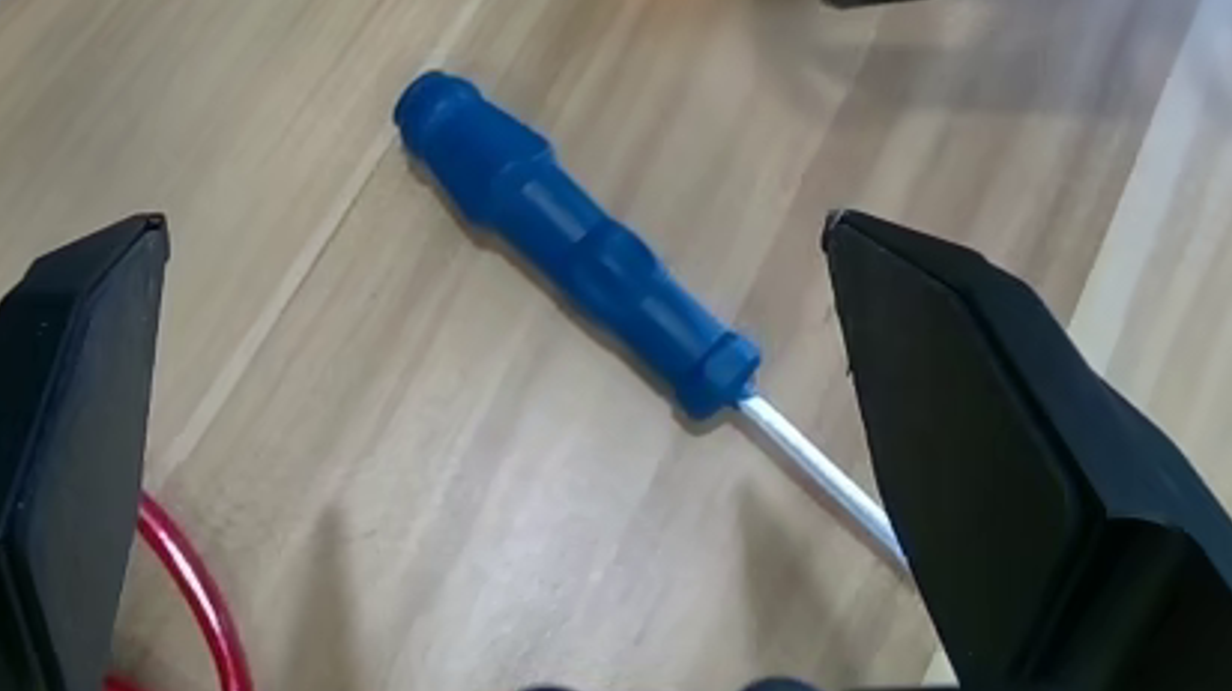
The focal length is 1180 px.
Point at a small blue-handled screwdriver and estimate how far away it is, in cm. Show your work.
Pixel: (503, 174)
Endpoints: (411, 85), (894, 561)
Size in the image = √((894 − 411)² + (561 − 85)²) = 678 px
True size ≈ 13.4 cm
Depth = focal length × true size ÷ size in the image = 1180 × 13.4 ÷ 678 = 23.3 cm
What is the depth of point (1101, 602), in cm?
8.5
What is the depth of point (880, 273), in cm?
11.8
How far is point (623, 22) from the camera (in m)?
0.269
